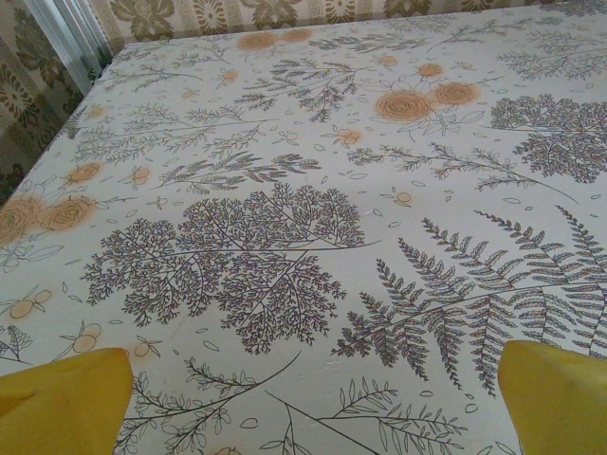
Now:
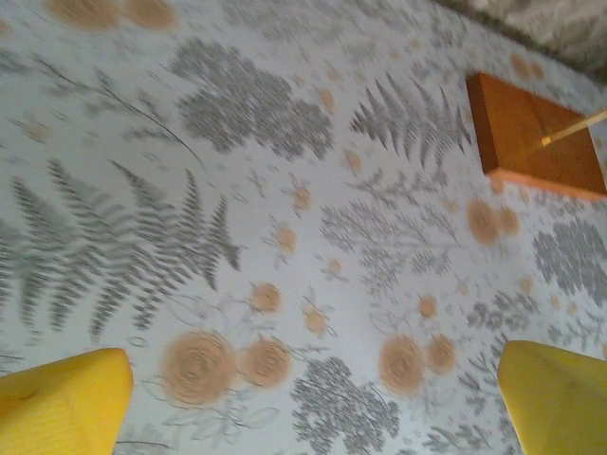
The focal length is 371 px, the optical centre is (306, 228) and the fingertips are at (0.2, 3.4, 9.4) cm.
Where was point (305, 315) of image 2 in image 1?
out of view
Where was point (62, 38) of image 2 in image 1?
[399, 131]
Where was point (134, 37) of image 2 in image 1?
[450, 113]
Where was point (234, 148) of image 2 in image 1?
[598, 175]
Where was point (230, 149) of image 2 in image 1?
[595, 177]
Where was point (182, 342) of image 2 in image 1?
out of view
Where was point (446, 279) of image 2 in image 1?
out of view
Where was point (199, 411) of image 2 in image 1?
out of view
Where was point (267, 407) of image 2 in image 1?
out of view
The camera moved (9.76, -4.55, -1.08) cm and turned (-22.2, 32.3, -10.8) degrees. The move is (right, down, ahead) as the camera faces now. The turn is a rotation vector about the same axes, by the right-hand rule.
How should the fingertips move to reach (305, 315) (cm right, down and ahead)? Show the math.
In image 1: out of view, so can't triangulate
Estimated depth ~ 24.8 cm
Right of the camera = (x - centre x) * depth / focal length = (305 - 306) * 24.8 / 371 = -0.1 cm
Down from the camera = (y - centre y) * depth / focal length = (315 - 228) * 24.8 / 371 = 5.8 cm
From the fingertips = (right, down, depth) - fingertips = (-0.1, 5.8, 24.8) - (0.2, 3.4, 9.4) = (-0.3, 2.4, 15.4) cm
Between the fingers? no
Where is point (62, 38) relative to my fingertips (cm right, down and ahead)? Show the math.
In image 1: (399, 131)
Lens distortion: small
Without the rotation = (399, 131) rotated by (22.2, -32.3, 10.8) degrees = (216, -51)
Shift in x = 216 - 62 = 154 px
Pixels from centre = 216 - 306 = -90 px
Depth = (focal length * move right - pixels from centre * move ahead) / shift = (371 * 9.76 - (-90) * (-1.08)) / 154 = (3620.96 - 97.2) / 154 = 3523.76 / 154 = 22.9 cm
Right of the camera ~ -15.3 cm
Down from the camera ~ -11.9 cm
From the fingertips = (right, down, depth) - fingertips = (-15.3, -11.9, 22.9) - (0.2, 3.4, 9.4) = (-15.5, -15.3, 13.5) cm
Between the fingers? no
